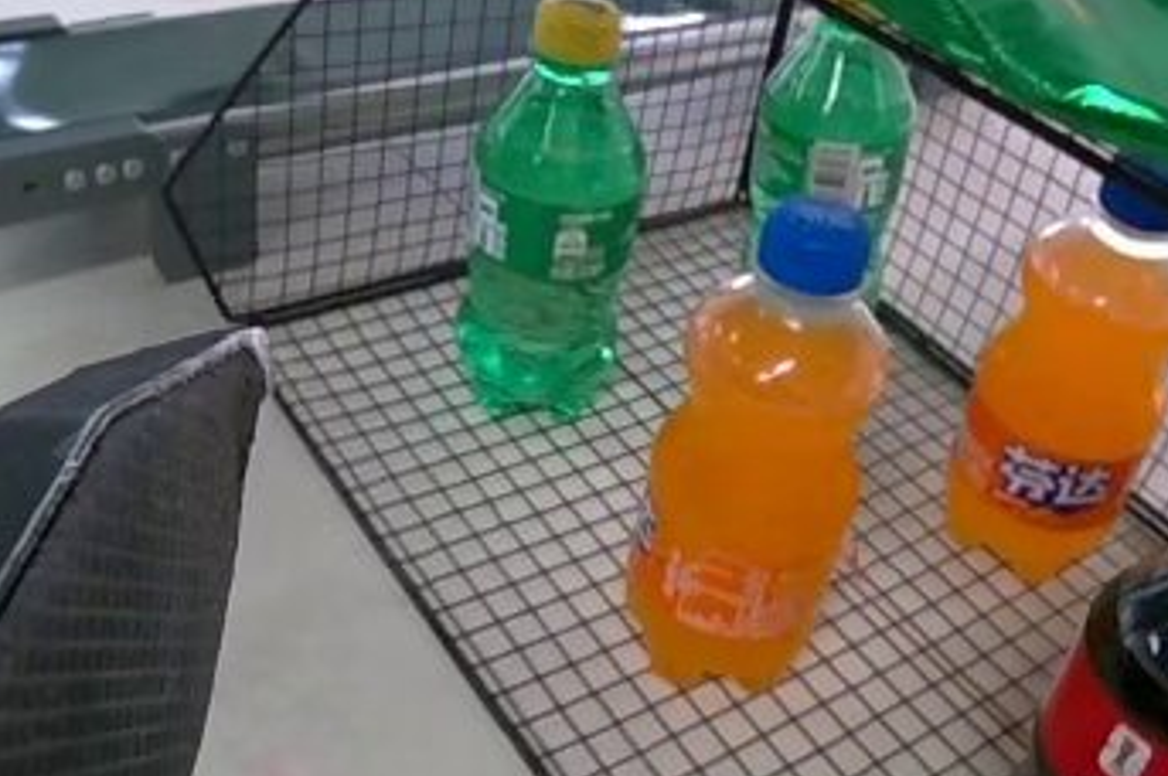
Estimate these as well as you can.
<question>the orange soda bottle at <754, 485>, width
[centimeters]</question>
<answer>5.2 cm</answer>
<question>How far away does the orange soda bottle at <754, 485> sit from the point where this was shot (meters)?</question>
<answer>0.359 m</answer>
